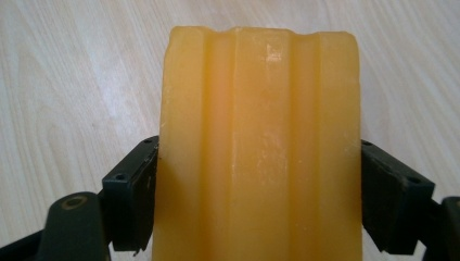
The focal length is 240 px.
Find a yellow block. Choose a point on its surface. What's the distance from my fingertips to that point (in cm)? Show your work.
Where the fingertips would meet: at (248, 148), depth ≈ 11.2 cm
Yellow block: at (259, 174), depth ≈ 7.7 cm
Forward = object depth - fingertip depth = 7.7 - 11.2 = -3.5 cm
Right of the fingertips ≈ 0.1 cm
Down from the fingertips ≈ 0.6 cm
Total distance = √(forward² + right² + down²) = √((-3.5)² + 0.1² + 0.6²) = 3.6 cm
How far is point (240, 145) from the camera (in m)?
0.078
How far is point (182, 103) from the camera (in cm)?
8.1
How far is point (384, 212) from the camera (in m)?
0.071
